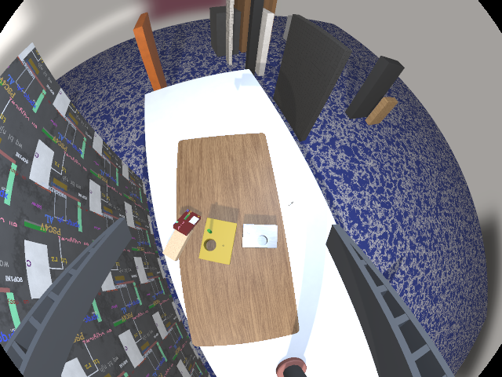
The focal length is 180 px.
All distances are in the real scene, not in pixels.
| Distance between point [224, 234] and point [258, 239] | 93 millimetres |
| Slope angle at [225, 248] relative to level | 2 deg |
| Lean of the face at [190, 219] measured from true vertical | 57 deg |
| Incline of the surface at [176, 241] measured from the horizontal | 0 deg |
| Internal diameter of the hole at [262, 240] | 27 millimetres |
